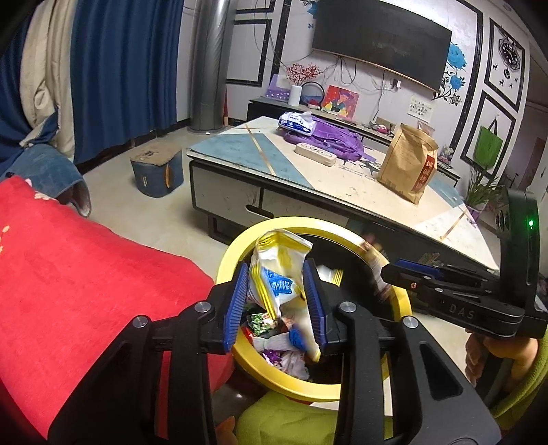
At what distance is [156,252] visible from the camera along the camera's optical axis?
0.669 feet

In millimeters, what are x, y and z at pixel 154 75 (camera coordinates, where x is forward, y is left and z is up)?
(1389, 1102, 1324)

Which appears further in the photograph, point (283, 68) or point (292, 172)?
point (283, 68)

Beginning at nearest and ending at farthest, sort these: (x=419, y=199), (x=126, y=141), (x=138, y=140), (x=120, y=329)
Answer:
(x=120, y=329), (x=419, y=199), (x=126, y=141), (x=138, y=140)

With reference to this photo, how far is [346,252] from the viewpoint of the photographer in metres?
0.343

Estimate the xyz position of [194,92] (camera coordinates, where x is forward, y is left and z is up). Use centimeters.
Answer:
(183.0, 84.2, 131.8)

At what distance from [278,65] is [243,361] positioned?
2.305 metres

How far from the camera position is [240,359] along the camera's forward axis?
0.162 m

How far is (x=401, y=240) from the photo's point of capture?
1.850 ft

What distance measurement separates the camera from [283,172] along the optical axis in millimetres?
660

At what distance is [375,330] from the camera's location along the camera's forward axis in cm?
6.0

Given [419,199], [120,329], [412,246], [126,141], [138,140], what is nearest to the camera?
[120,329]

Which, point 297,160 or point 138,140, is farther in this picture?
point 138,140

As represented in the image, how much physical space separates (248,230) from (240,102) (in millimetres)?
2285

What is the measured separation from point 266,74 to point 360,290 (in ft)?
7.331

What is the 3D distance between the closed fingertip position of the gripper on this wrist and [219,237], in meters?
0.867

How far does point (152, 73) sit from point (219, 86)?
721 millimetres

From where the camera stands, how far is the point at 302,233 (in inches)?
13.36

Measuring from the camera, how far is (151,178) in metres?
1.047

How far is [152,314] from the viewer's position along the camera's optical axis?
13.1cm

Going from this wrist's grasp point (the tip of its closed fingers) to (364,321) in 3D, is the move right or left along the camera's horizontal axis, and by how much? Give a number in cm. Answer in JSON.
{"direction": "right", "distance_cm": 3.3}

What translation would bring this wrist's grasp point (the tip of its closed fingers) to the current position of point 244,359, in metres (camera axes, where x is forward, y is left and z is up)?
(0.027, 0.026, -0.093)

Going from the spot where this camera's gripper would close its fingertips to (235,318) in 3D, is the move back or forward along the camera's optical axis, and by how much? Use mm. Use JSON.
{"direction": "back", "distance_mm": 51}

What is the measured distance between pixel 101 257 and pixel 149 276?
60 millimetres

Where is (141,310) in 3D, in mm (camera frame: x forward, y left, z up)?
(130, 104, -73)

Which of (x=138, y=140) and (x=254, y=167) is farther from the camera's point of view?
(x=138, y=140)

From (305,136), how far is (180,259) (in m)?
0.830
